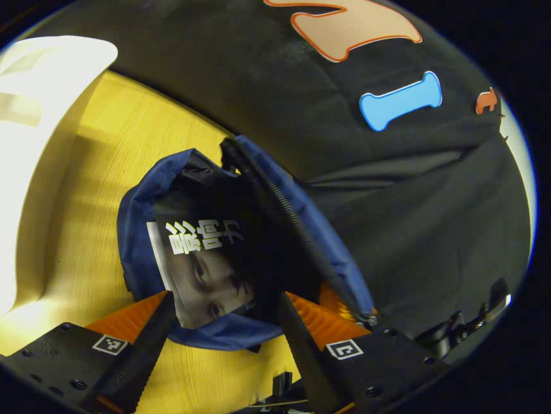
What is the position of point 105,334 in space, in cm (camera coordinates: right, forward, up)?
(-7.6, 5.3, -7.0)

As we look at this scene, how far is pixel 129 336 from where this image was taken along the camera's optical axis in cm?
5.9

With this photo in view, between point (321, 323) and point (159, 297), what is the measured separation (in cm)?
10.6

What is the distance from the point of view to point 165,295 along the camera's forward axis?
115 mm

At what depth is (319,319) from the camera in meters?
0.103

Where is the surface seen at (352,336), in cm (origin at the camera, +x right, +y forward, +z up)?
(4.6, 8.3, -7.5)

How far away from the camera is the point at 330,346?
6.8 centimetres

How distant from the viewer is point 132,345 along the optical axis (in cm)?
5.3

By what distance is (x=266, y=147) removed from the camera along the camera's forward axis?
39.7 cm

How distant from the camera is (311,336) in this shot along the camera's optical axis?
8.5cm

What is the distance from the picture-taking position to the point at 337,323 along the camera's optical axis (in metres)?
0.097

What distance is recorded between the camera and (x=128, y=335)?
6.0 cm

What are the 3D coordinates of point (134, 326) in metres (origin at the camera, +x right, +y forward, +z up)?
(-0.068, 0.069, -0.071)
